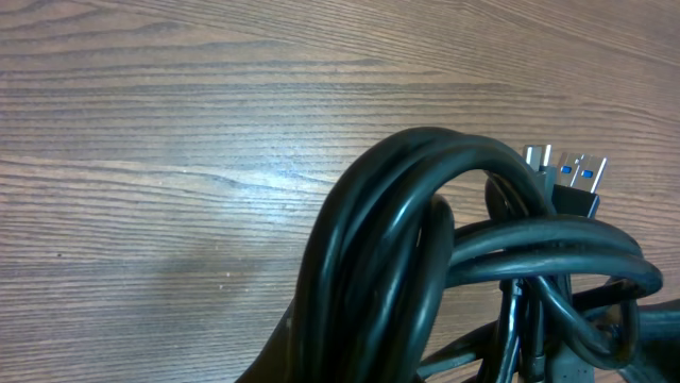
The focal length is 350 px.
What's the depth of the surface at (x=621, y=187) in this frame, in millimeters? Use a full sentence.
Looking through the camera, the surface at (x=621, y=187) is about 448mm away.
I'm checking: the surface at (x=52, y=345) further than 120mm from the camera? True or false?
true
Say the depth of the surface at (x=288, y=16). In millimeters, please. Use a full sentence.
Measured from the camera, the surface at (x=288, y=16) is 317mm away.
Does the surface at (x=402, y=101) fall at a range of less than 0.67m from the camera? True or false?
true
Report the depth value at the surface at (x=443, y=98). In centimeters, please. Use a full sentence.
In this image, the depth of the surface at (x=443, y=98) is roughly 36.6cm.
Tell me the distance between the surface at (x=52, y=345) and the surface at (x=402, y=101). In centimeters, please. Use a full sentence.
The surface at (x=52, y=345) and the surface at (x=402, y=101) are 34.1cm apart.
